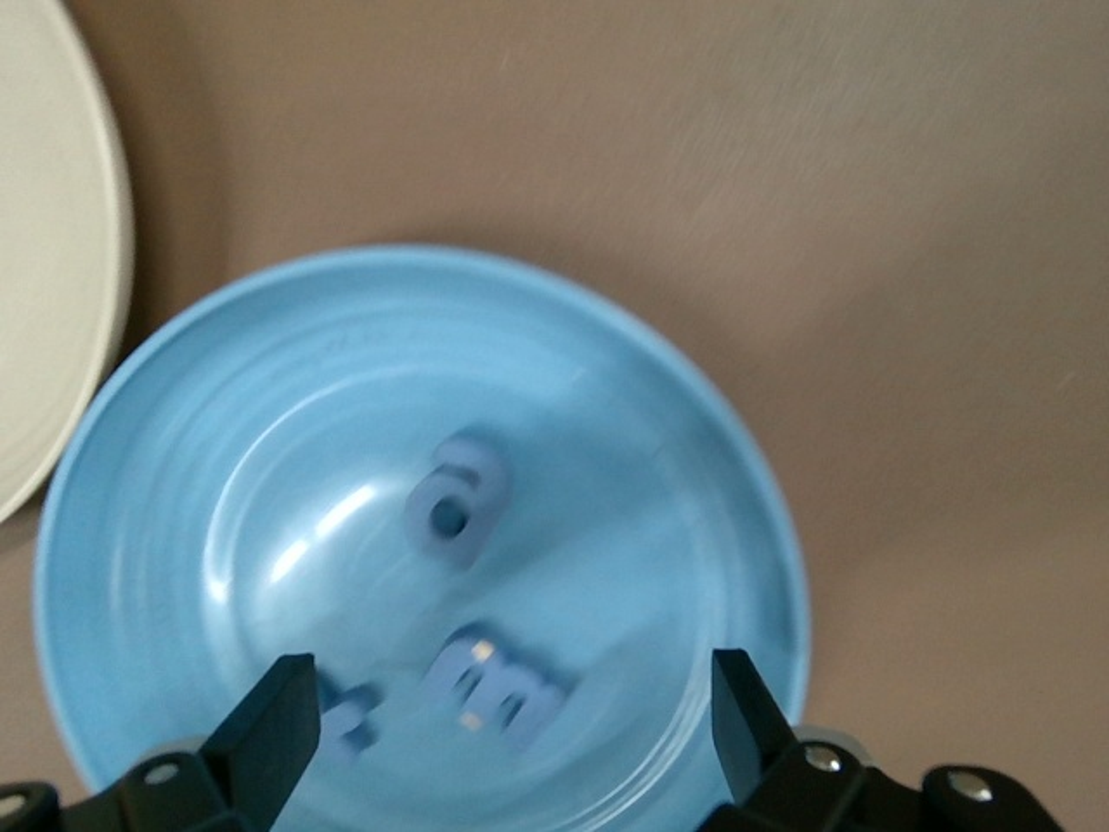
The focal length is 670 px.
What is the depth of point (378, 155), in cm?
17.9
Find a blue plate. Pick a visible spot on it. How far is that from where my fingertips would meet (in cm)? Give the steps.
Where the fingertips would meet: pixel (514, 663), depth ≈ 16.4 cm
Blue plate: pixel (226, 529), depth ≈ 19.4 cm
Forward = object depth − fingertip depth = 19.4 − 16.4 = 3.0 cm
Right of the fingertips ≈ -8.6 cm
Down from the fingertips ≈ -2.8 cm
Straight-line distance = √(forward² + right² + down²) = √(3.0² + (-8.6)² + (-2.8)²) = 9.5 cm
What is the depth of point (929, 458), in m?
0.18
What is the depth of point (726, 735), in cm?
13.3
